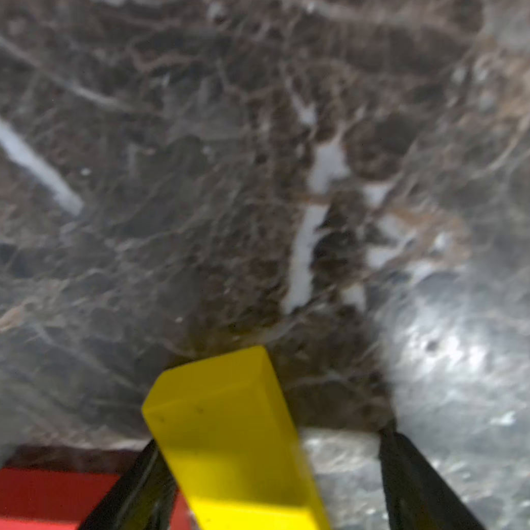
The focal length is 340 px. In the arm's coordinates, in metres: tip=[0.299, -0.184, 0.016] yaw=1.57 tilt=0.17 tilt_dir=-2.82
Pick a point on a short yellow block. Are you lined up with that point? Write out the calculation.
Short yellow block: at (242, 450)
Where the gripper would land: (273, 449)
Gap right in the picture: about -0.007 m
Gap up in the picture: about 0.014 m
Picture right, in the arm's axes = (cos(yaw), sin(yaw)) = (cos(1.57), sin(1.57)) = (0.001, 1.000)
Picture up, in the arm's axes = (-sin(yaw), cos(yaw)) = (-1.000, 0.001)
Move = gap right * picture right + gap up * picture up = -0.007 * (0.001, 1.000) + 0.014 * (-1.000, 0.001) = (-0.014, -0.007) m
Goal = tip + move = (0.299, -0.184) + (-0.014, -0.007) = (0.285, -0.191) m
Length of the move = sqrt((-0.014)^2 + (-0.007)^2) = 0.016 m
Lined up (within 0.02 m)? 0.016 < 0.02, so yes
